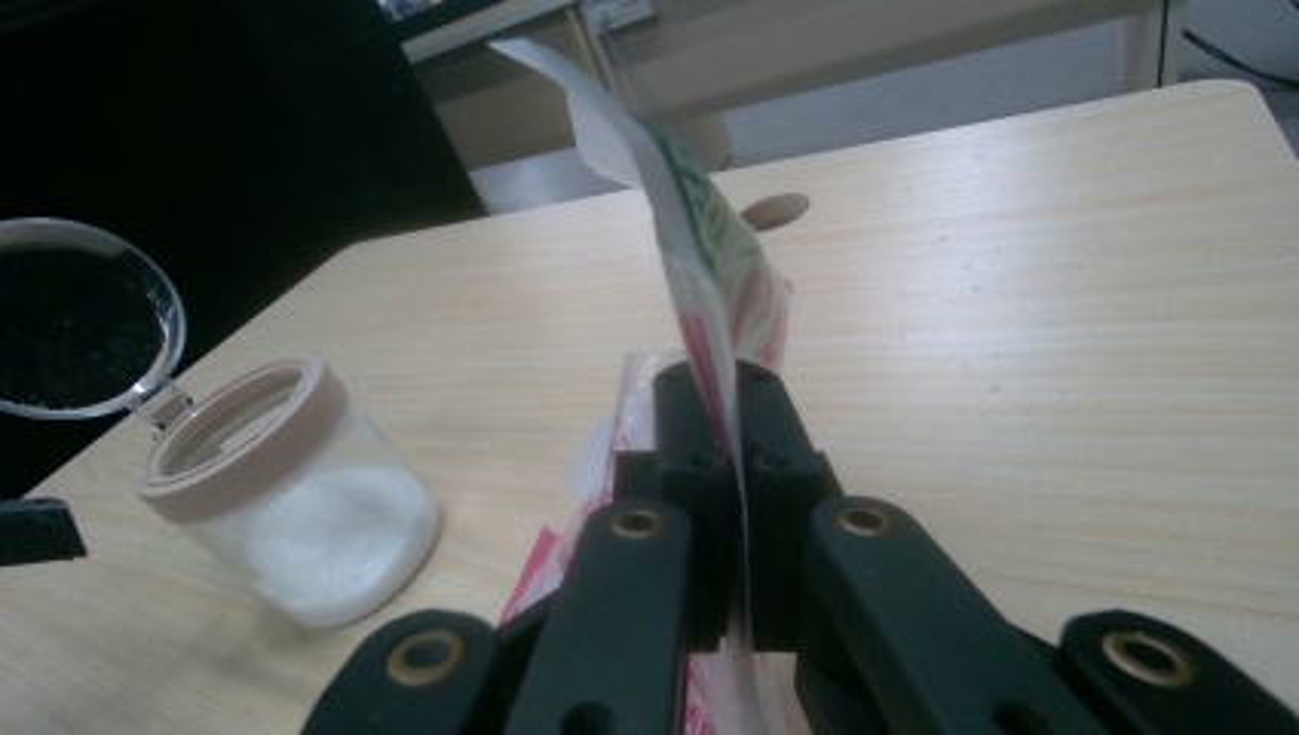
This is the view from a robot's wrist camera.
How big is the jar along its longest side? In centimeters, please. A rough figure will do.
approx. 11 cm

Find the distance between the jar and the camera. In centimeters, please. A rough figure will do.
approx. 24 cm

